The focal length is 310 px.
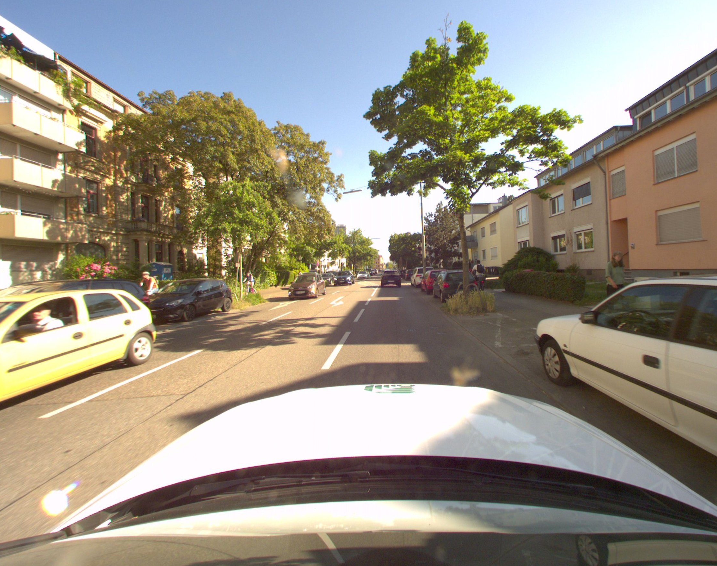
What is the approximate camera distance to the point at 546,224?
25.1 m

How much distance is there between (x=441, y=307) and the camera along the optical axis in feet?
38.3

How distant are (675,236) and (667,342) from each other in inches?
686

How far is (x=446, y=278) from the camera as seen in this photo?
1318cm

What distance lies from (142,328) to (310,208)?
22.4 metres

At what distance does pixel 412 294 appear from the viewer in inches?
762

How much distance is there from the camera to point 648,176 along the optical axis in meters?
14.5

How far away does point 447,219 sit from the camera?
45.4m

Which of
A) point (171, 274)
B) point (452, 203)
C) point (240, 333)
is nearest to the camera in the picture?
point (240, 333)

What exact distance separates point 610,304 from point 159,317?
24.2 feet

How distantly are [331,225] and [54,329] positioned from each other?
24305 mm

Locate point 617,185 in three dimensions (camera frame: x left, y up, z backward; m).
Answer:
(-15.40, 5.72, -16.96)

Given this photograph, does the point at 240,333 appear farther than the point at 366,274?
No

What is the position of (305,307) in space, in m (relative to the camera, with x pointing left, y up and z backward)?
(2.25, -1.03, -14.17)

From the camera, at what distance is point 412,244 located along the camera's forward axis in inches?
1832

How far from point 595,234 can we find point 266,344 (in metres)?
21.7

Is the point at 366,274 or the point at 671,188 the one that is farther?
the point at 366,274

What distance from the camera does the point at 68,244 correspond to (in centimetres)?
2027

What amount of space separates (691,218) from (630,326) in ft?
53.8

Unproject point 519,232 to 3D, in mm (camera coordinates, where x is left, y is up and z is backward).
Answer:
(-15511, 4745, -28436)

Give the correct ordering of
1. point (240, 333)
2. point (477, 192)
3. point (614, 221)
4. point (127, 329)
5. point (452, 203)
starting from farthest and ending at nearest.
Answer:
point (614, 221), point (452, 203), point (477, 192), point (240, 333), point (127, 329)

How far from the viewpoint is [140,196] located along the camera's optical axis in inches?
1018

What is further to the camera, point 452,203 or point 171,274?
point 171,274
